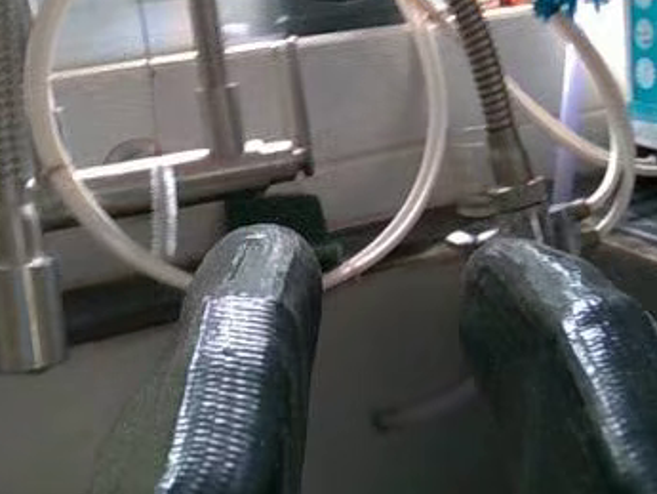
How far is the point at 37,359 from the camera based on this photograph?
0.773 feet

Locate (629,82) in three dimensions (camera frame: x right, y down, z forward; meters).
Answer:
(0.200, -0.109, 0.494)

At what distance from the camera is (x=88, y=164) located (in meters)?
0.44

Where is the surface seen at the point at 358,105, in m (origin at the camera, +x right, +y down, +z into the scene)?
(0.020, -0.091, 0.488)

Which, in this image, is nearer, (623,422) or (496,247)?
(623,422)

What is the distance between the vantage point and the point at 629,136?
38.5 cm

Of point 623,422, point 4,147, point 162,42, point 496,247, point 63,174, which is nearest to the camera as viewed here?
point 623,422

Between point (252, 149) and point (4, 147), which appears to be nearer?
point (4, 147)

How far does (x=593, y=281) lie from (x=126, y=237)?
343mm

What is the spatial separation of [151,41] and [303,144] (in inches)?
4.22

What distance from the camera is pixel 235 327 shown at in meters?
0.07

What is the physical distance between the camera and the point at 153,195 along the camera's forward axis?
38.8 cm

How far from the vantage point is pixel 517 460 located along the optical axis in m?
0.08

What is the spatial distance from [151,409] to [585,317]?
0.04 m

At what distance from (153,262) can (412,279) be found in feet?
0.52

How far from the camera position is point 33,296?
235 millimetres

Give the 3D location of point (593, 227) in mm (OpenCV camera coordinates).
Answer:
(129, -10, 367)

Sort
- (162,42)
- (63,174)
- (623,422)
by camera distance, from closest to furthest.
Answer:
(623,422)
(63,174)
(162,42)

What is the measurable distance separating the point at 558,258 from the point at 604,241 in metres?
0.38

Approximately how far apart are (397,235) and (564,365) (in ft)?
1.24

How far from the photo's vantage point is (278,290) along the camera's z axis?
0.08 metres

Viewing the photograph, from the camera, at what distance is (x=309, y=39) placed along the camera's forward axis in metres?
0.47

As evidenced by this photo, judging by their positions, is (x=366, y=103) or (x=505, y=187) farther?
(x=366, y=103)
